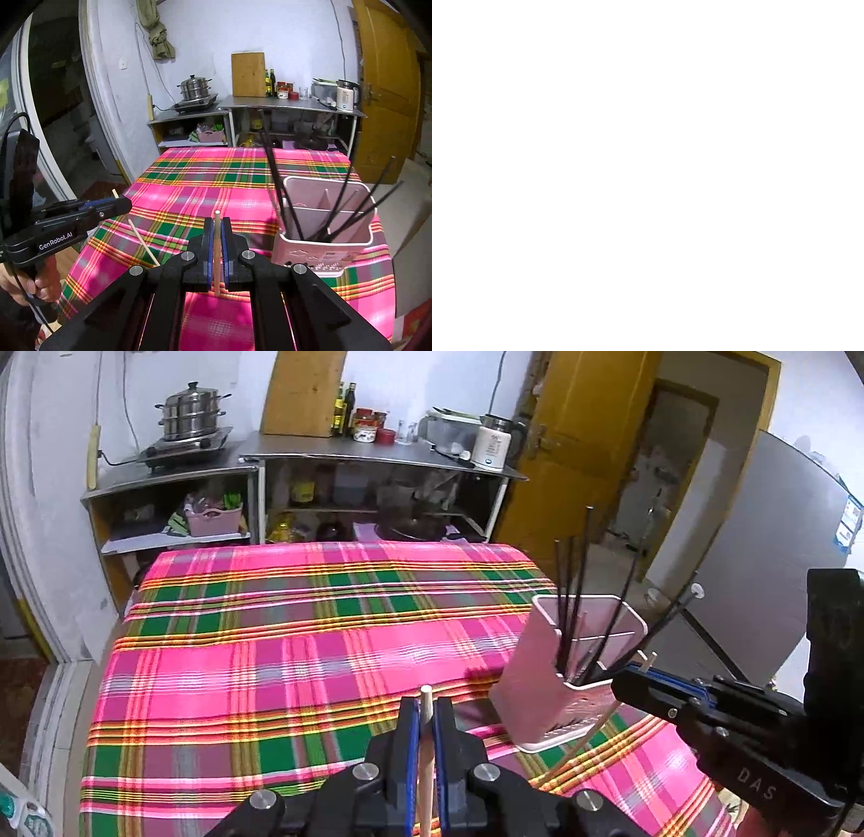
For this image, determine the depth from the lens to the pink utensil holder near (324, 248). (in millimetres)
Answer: Somewhere near 172 mm.
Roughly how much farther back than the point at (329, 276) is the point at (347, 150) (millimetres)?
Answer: Around 857 mm, I think.
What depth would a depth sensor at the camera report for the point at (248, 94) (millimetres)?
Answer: Maybe 1383 mm.
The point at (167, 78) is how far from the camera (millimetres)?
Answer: Approximately 1519 mm.
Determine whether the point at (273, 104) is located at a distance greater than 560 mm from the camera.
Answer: yes
